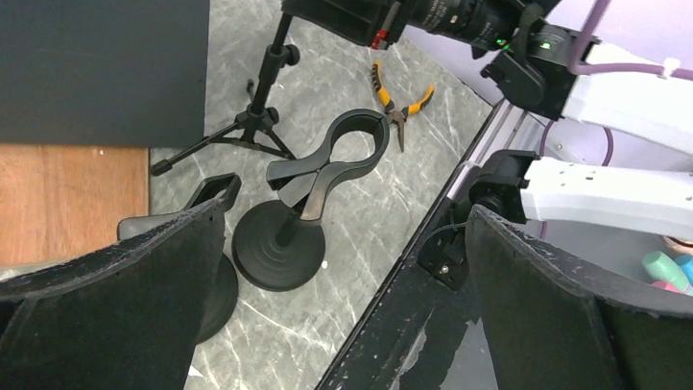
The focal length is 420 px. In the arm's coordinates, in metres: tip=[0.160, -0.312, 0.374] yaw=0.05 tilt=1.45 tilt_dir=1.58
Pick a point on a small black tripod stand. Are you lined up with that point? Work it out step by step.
Small black tripod stand: at (256, 120)
Going straight down, the gripper lands at: (234, 345)
Gap right in the picture ≈ -0.022 m, after correcting for the viewing angle (in raw pixels, the point is right of the landing spot)
Gap up in the picture ≈ 0.234 m
Picture right, in the arm's axes = (cos(yaw), sin(yaw)) = (cos(0.05), sin(0.05)) = (0.999, 0.050)
Picture up, in the arm's axes = (-sin(yaw), cos(yaw)) = (-0.050, 0.999)
Move = gap right × picture right + gap up × picture up = -0.022 × (0.999, 0.050) + 0.234 × (-0.050, 0.999) = (-0.034, 0.233) m
Target = tip + move = (0.160, -0.312) + (-0.034, 0.233) = (0.126, -0.079) m
Distance to move = √((-0.034)² + 0.233²) = 0.235 m
Lined up (within 0.02 m)? 0.235 ≥ 0.02, so no
